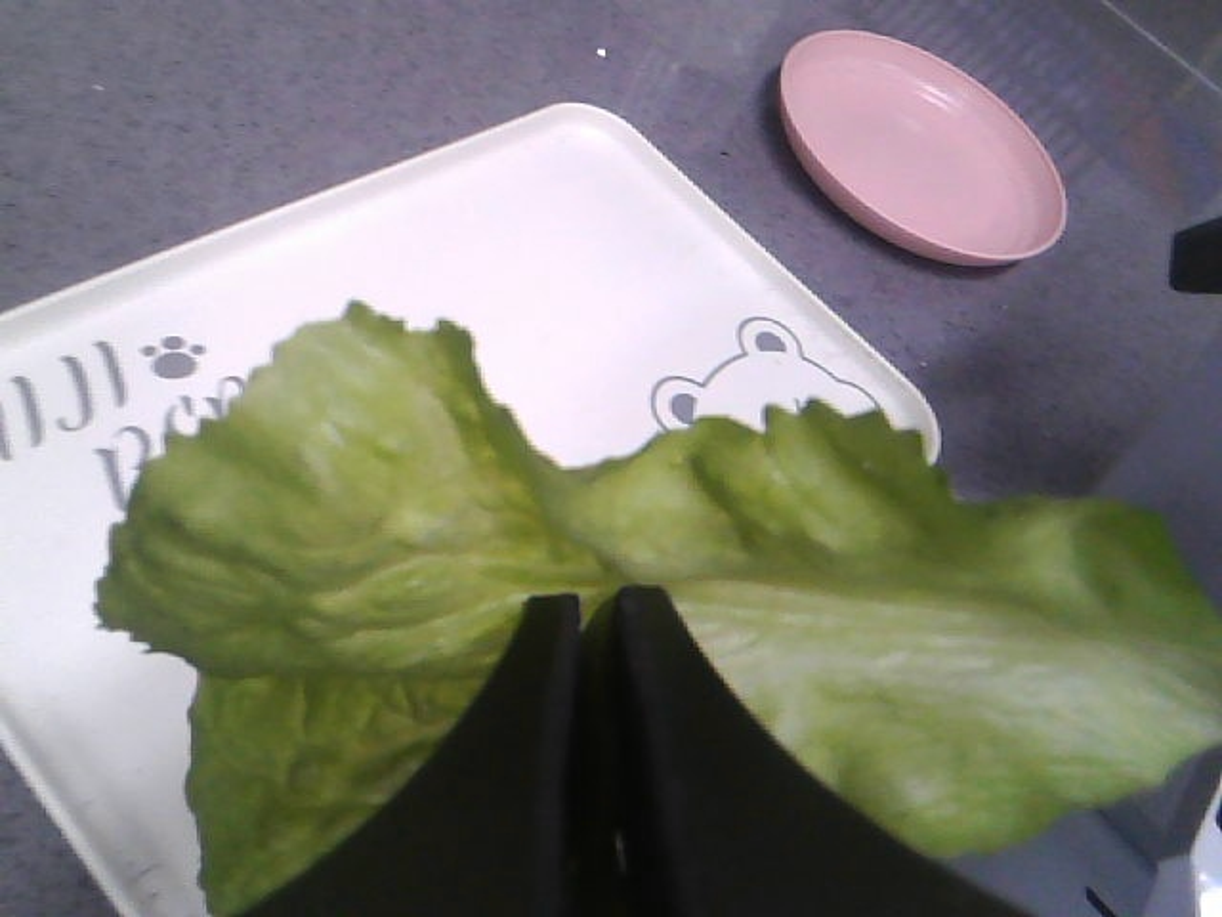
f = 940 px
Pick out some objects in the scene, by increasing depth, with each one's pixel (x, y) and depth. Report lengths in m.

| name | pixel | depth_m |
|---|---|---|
| white tray | [604, 298] | 0.444 |
| pink plate | [905, 142] | 0.602 |

